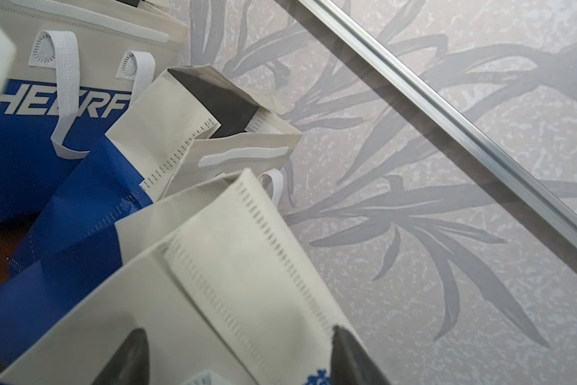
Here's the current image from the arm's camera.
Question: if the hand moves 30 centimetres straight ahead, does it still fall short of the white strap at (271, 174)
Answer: No

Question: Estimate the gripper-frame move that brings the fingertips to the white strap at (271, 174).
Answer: Right 3.1 centimetres, down 9.1 centimetres, forward 23.3 centimetres

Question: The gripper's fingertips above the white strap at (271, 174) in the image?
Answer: No

